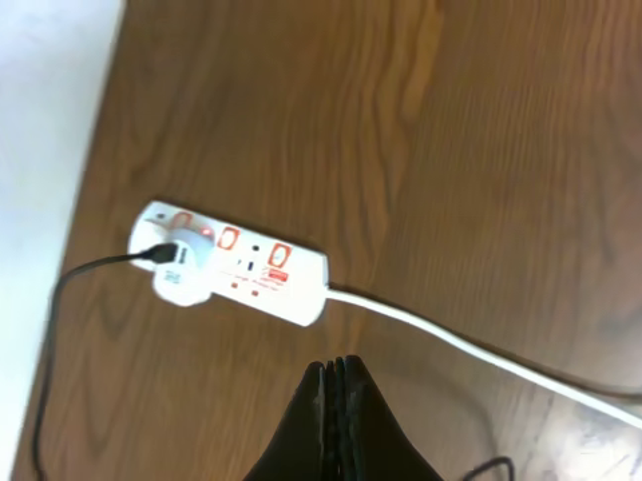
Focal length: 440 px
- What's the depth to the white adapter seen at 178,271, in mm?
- roughly 386 mm
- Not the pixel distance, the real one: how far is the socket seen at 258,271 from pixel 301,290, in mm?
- roughly 44 mm
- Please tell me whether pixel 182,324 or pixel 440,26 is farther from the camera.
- pixel 182,324
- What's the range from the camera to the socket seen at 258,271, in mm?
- roughly 399 mm
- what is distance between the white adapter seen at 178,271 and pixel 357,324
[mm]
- roughly 168 mm
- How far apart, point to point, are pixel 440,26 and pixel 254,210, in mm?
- roughly 241 mm
